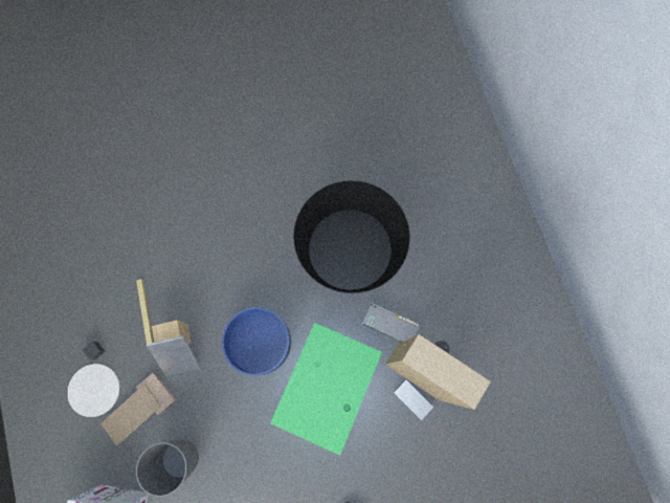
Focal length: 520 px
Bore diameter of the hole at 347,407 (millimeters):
13
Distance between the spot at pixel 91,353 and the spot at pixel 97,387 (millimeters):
59
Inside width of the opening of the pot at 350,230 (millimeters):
190
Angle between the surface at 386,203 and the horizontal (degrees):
78
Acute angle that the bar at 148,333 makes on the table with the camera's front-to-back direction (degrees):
14
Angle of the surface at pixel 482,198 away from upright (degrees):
90
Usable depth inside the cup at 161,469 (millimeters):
98
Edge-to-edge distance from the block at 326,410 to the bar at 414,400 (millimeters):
45
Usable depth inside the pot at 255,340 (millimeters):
47
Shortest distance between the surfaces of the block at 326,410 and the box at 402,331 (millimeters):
32
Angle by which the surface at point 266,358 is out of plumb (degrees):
90
